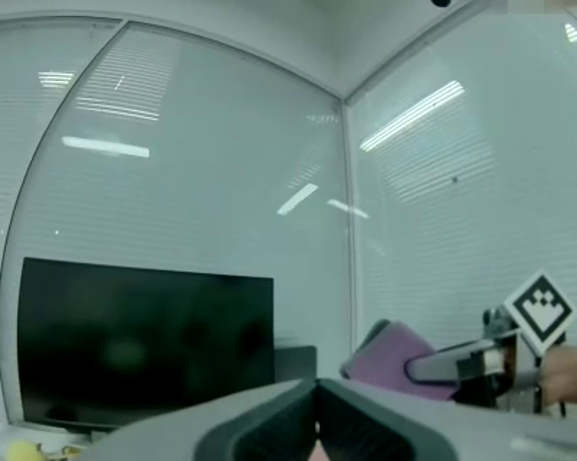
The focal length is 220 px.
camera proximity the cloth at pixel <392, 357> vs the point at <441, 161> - The cloth at pixel <392, 357>
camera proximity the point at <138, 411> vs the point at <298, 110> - The point at <138, 411>
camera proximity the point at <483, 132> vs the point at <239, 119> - The point at <483, 132>
